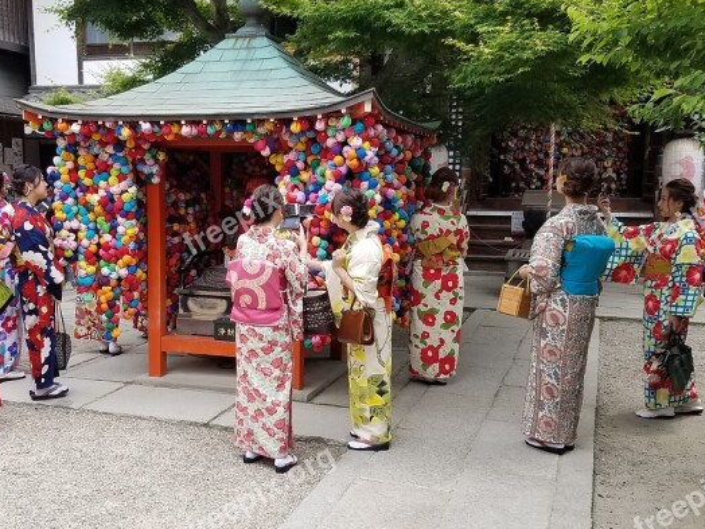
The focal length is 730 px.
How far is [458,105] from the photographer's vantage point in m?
9.53

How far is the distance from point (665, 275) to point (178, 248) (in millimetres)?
4355

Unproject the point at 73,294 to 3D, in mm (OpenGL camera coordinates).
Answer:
(-4586, -489, -11741)

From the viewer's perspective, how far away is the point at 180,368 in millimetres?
6899

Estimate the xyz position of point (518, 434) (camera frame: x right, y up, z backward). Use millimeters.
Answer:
(1181, -1213, -5401)

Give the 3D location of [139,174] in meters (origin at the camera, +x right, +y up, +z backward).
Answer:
(-1.86, 0.78, -6.25)

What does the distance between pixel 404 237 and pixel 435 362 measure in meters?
1.16

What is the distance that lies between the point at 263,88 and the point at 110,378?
2.97 metres

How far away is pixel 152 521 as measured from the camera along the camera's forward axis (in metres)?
3.94

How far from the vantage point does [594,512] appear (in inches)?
172

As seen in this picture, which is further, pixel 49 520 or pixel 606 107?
pixel 606 107

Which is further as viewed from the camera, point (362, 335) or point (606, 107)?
point (606, 107)

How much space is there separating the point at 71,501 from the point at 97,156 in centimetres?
299

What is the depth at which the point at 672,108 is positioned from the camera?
13.5 feet

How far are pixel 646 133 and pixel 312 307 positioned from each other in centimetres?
1238

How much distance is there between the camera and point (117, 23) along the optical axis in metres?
9.80

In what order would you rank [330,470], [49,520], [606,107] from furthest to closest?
[606,107] → [330,470] → [49,520]

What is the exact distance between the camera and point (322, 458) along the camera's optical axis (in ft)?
16.0

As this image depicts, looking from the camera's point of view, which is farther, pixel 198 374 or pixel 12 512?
pixel 198 374

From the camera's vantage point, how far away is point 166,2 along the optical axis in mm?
9865

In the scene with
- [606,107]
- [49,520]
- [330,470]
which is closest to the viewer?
[49,520]

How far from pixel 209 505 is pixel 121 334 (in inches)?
188

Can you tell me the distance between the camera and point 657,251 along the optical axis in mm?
5777
